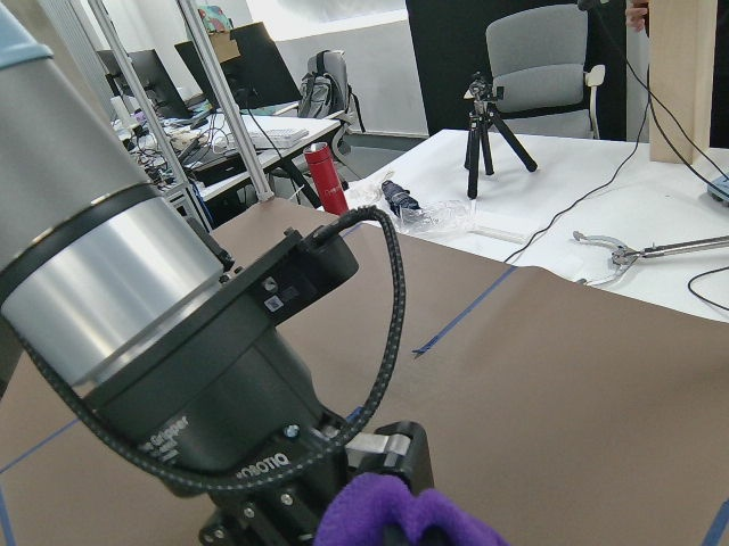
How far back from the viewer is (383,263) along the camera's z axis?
101.4cm

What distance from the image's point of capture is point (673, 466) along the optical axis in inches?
20.92

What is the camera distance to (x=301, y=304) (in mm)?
254

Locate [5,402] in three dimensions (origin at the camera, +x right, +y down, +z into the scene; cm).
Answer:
(-67.7, 24.6, 98.4)

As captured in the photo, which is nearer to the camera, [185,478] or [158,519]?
[185,478]

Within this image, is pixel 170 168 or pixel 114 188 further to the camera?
pixel 170 168

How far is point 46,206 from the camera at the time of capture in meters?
0.199

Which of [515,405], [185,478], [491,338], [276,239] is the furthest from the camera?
[276,239]

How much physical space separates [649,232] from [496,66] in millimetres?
1677

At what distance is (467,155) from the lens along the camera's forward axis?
139.7 centimetres

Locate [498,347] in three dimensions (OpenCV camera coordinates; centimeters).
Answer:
(18.6, 10.7, 74.0)

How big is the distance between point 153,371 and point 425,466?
0.429ft

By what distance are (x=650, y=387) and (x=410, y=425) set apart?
48.2 centimetres

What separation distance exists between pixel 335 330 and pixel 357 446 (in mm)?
632

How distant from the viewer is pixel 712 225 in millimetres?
986

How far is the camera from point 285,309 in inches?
9.86

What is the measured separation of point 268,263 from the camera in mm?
235

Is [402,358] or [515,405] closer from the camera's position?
[515,405]

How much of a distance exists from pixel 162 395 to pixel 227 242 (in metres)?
1.121

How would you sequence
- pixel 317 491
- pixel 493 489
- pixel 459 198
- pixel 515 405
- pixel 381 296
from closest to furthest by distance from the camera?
pixel 317 491 → pixel 493 489 → pixel 515 405 → pixel 381 296 → pixel 459 198

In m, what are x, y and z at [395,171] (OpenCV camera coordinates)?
(0.092, -0.307, 1.613)

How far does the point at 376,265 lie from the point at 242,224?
1.628 feet

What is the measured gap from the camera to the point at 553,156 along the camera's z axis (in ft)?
4.601
